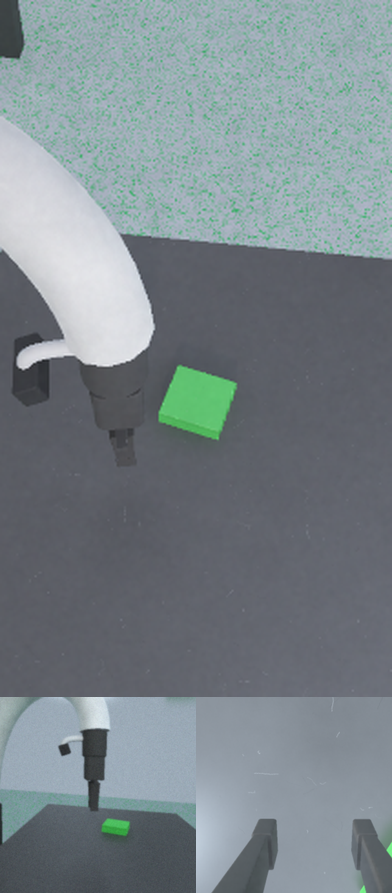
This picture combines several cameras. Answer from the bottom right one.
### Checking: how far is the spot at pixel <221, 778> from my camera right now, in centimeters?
Around 23.0 cm.

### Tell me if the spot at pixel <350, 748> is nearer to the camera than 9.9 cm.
no

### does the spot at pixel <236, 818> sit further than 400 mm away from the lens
no

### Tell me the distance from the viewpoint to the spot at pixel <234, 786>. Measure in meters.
The depth is 0.231 m.

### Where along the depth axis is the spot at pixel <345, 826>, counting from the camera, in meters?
Estimated at 0.234 m.

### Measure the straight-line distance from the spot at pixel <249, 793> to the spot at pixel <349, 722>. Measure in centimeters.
Straight line: 9.5 cm.

